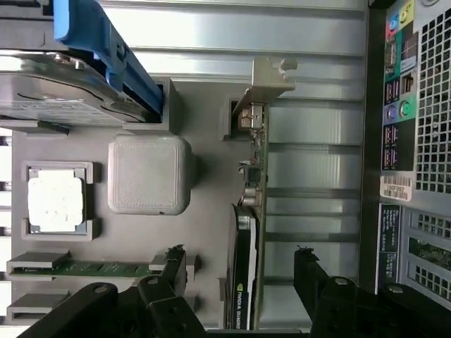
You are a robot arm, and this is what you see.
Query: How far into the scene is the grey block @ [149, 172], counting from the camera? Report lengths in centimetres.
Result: 9.8
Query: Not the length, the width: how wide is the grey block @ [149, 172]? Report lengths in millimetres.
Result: 30
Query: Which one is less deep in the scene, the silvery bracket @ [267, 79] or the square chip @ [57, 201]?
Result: silvery bracket
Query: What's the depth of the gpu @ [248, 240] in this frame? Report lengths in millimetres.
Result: 165
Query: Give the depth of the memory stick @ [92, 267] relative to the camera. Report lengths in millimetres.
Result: 224
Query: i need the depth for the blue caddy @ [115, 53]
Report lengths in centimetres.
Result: 10.5
